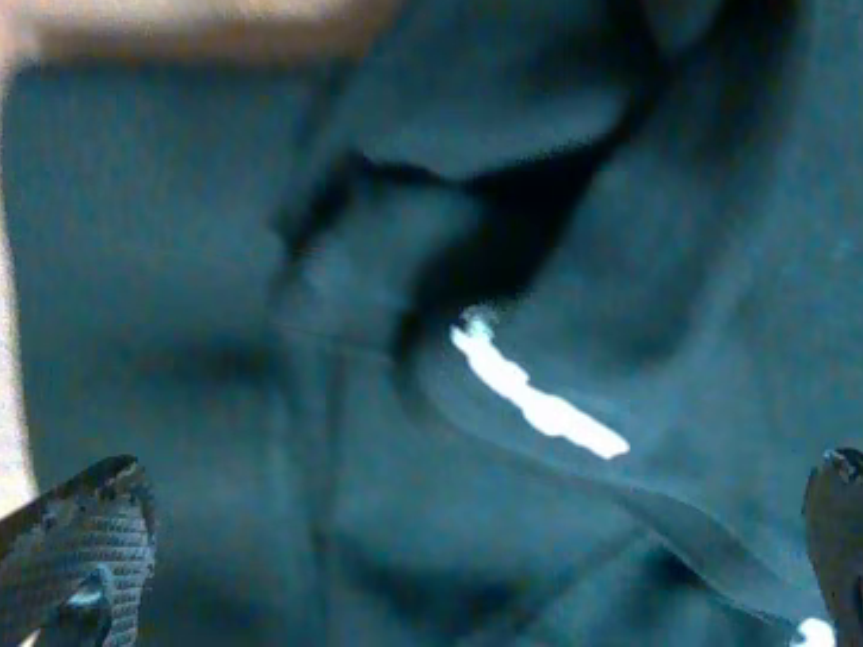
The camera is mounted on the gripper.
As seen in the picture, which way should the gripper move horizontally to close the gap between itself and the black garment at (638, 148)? right
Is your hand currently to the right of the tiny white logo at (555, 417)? no
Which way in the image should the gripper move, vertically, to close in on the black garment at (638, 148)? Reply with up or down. up
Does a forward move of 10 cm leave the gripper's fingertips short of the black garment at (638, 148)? no
